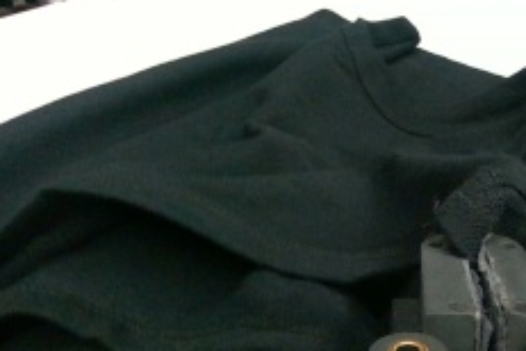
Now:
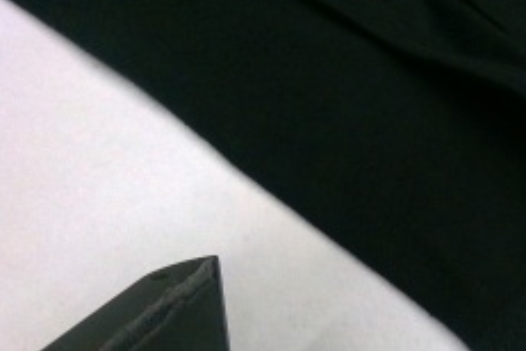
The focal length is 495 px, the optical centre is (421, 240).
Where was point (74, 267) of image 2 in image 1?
out of view
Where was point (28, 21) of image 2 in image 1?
out of view
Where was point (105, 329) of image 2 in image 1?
on the gripper
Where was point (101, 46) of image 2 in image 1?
out of view
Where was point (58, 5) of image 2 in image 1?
out of view
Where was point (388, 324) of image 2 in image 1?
out of view
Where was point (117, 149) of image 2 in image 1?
out of view
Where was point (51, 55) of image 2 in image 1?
out of view
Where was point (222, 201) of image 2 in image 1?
out of view
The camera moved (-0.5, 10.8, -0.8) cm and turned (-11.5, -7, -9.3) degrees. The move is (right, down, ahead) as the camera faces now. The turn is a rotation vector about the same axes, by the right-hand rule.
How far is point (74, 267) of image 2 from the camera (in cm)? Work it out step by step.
In image 1: out of view, so can't triangulate
Depth ≈ 11.9 cm
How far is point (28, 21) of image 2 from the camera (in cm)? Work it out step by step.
In image 1: out of view, so can't triangulate
Depth ≈ 16.0 cm
